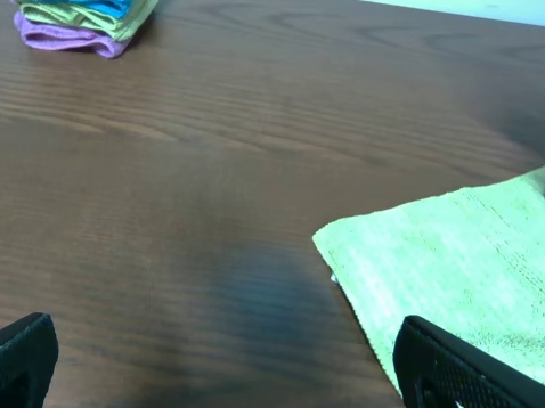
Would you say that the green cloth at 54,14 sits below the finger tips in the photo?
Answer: No.
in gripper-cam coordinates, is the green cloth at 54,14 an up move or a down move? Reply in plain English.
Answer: To be aimed dead at the green cloth at 54,14, I should move in my camera view up.
